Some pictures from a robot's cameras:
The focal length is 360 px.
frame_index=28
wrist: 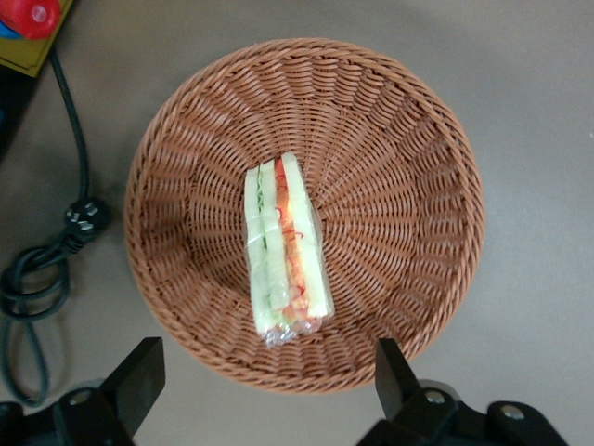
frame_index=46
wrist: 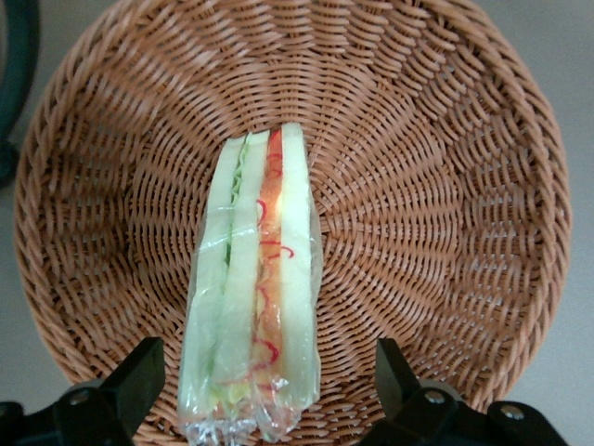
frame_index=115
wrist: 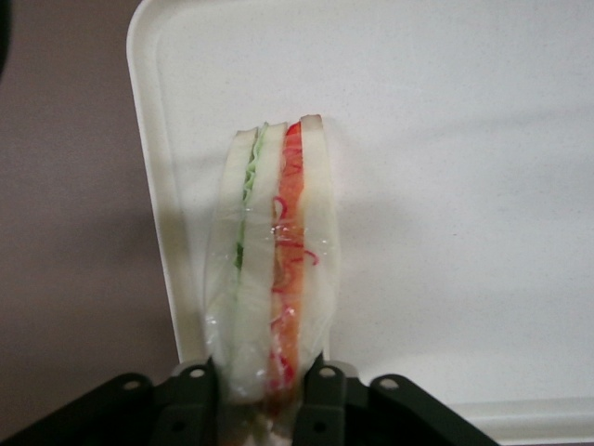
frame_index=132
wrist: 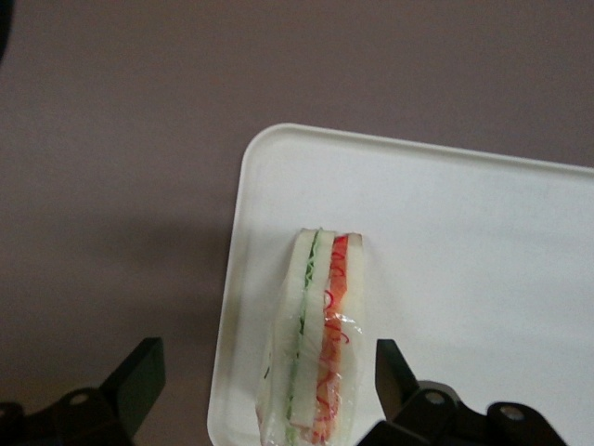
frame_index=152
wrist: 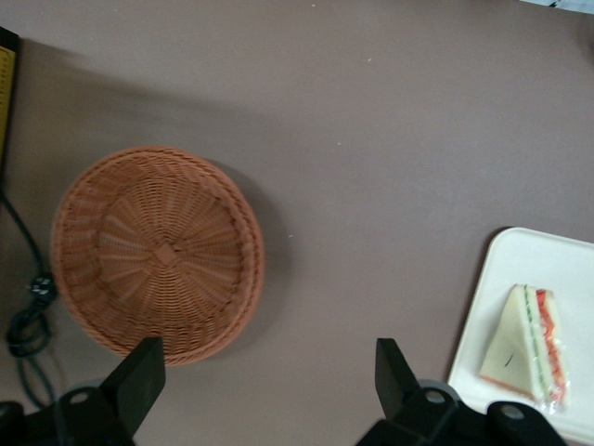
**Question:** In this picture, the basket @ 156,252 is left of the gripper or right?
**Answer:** Left.

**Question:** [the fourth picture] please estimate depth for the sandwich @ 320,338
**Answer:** 20.4 centimeters.

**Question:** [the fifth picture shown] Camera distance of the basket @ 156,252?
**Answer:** 50.8 centimeters.

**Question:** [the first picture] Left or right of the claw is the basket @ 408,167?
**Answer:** Right.

